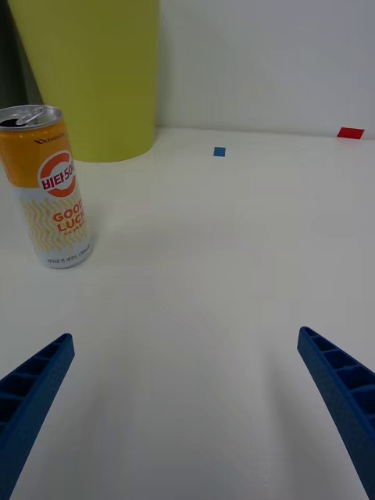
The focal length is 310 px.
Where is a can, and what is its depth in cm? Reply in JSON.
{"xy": [53, 188], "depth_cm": 23.4}
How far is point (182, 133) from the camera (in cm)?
56.5
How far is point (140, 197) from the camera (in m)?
0.39
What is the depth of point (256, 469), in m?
0.17
